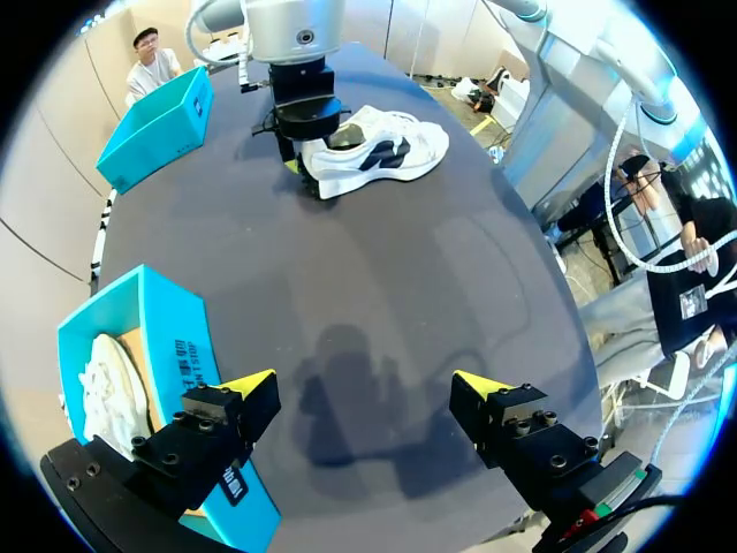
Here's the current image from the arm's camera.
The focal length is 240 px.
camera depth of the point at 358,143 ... 14.3in
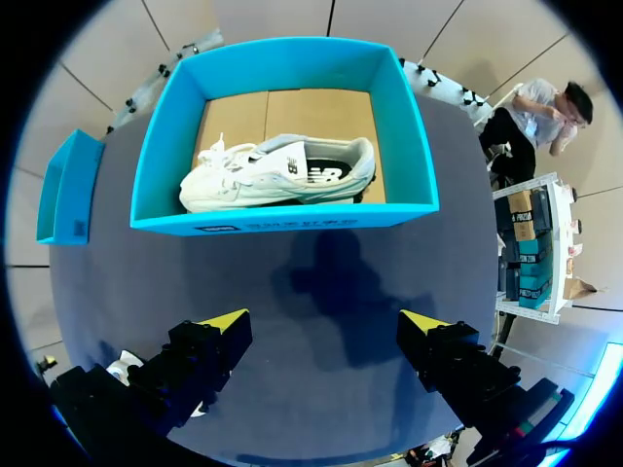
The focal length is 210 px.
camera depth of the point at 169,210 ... 9.9in
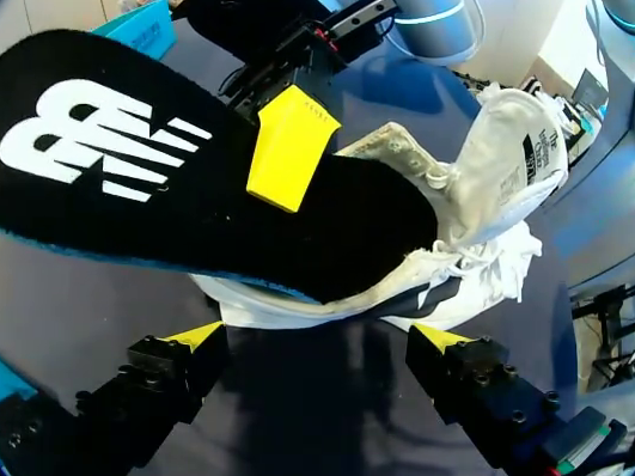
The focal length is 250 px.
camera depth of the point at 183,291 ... 7.6in
